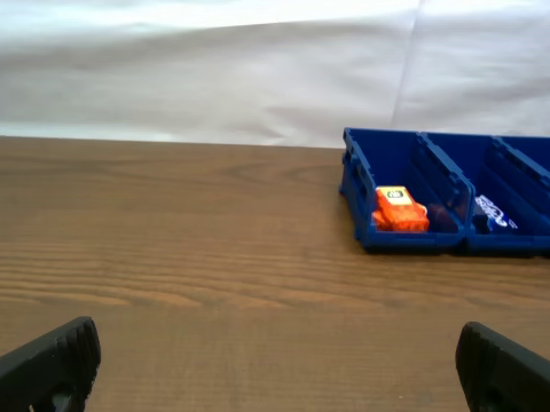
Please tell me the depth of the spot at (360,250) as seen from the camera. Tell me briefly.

Along the camera's viewing axis, the spot at (360,250) is 39.8 cm out.

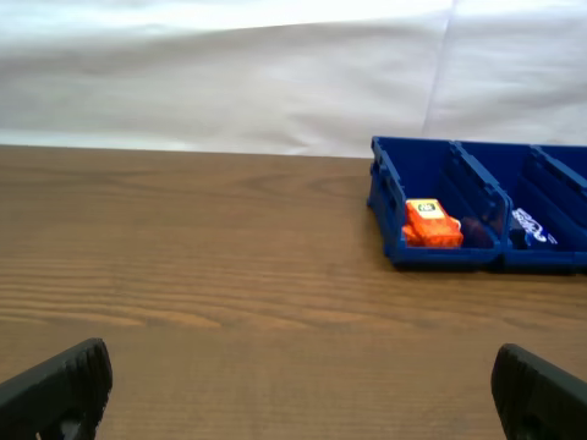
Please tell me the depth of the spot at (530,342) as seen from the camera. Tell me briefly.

Along the camera's viewing axis, the spot at (530,342) is 31.8 cm out.

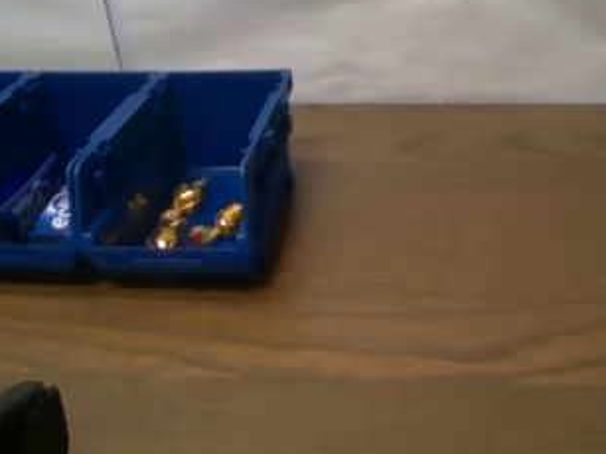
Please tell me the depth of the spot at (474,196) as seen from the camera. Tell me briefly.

Along the camera's viewing axis, the spot at (474,196) is 45.5 cm out.

